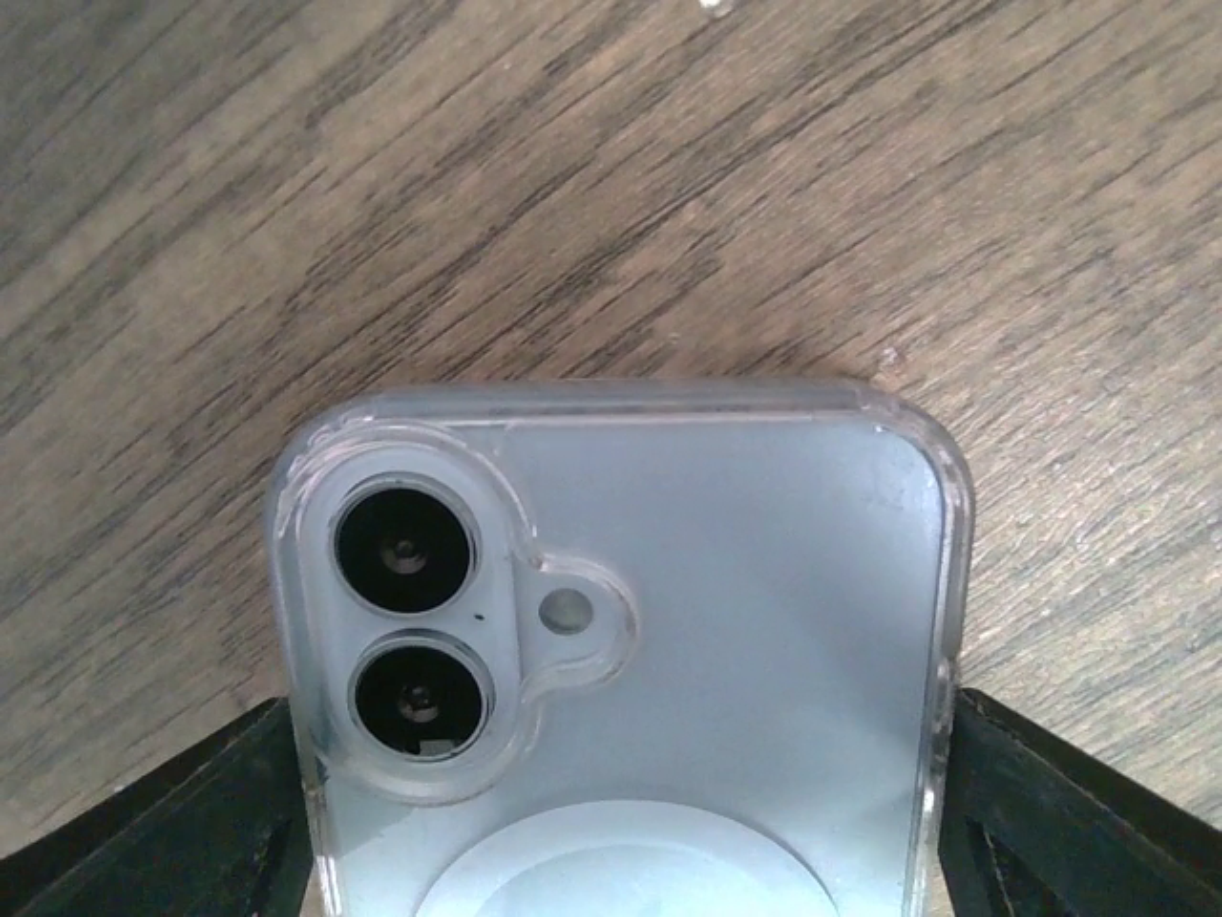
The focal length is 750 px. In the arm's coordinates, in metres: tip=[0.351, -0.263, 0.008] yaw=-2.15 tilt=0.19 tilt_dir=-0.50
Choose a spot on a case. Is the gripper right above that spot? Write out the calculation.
Case: pixel (728, 749)
Going straight down, the gripper lands at: (623, 737)
Error right in the picture ≈ 0.012 m
Error up in the picture ≈ 0.007 m
Picture right, in the arm's axes = (cos(yaw), sin(yaw)) = (cos(-2.15), sin(-2.15)) = (-0.547, -0.837)
Picture up, in the arm's axes = (-sin(yaw), cos(yaw)) = (0.837, -0.547)
Move = error right * picture right + error up * picture up = 0.012 * (-0.547, -0.837) + 0.007 * (0.837, -0.547) = (-0.001, -0.014) m
New position = tip + move = (0.351, -0.263) + (-0.001, -0.014) = (0.350, -0.277) m
Distance to move = sqrt((-0.001)^2 + (-0.014)^2) = 0.014 m
Lined up (within 0.02 m)? 0.014 < 0.02, so yes
